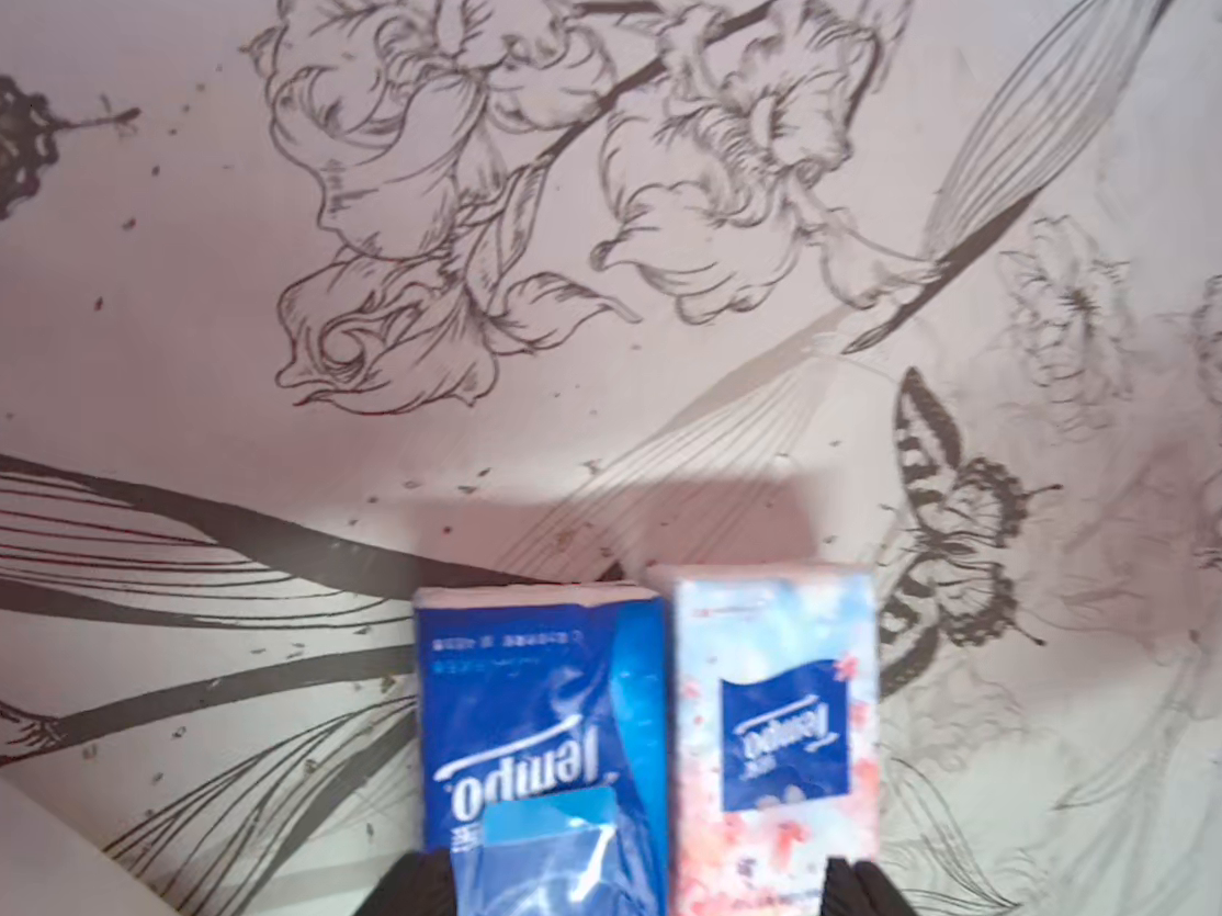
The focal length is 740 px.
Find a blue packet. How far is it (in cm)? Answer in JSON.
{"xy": [542, 660], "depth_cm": 14.2}
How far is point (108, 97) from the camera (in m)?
0.144
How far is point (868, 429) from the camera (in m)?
0.198
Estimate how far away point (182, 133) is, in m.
0.148
